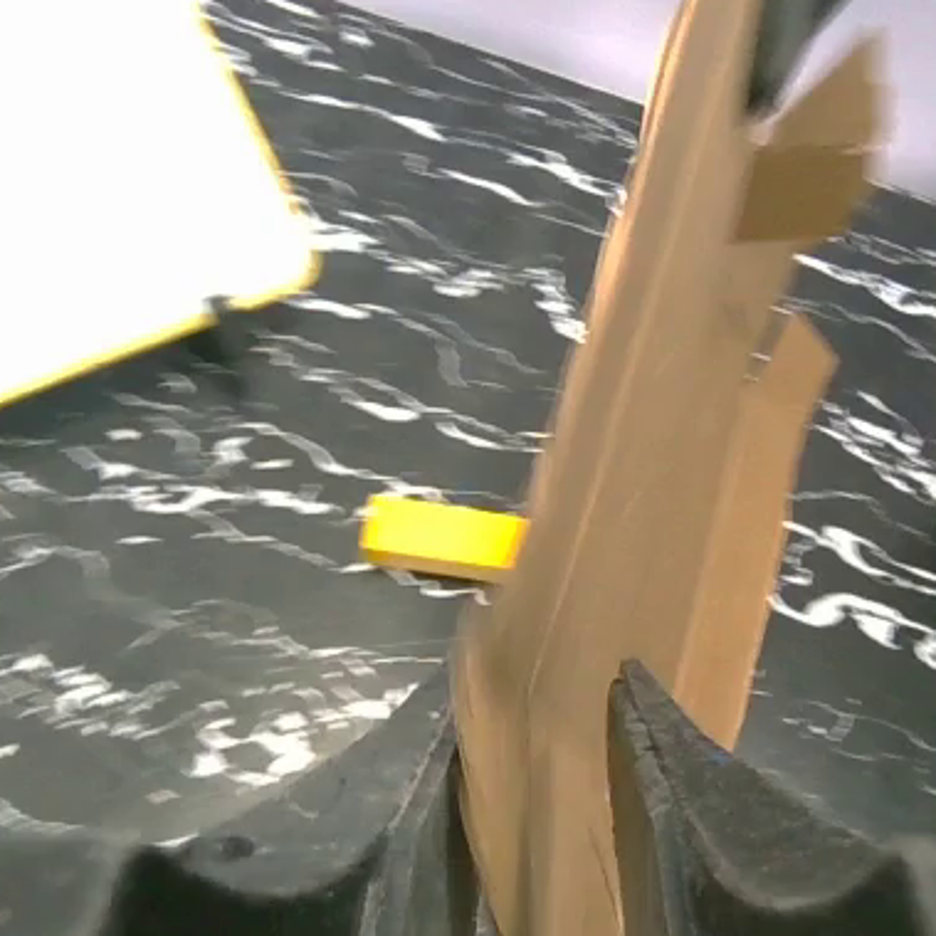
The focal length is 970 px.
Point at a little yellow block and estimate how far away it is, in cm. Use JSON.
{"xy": [418, 537], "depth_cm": 42.5}
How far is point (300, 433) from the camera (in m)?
0.46
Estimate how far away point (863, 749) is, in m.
0.43
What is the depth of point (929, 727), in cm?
44.4
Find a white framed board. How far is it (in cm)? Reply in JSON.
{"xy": [35, 174], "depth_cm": 42.1}
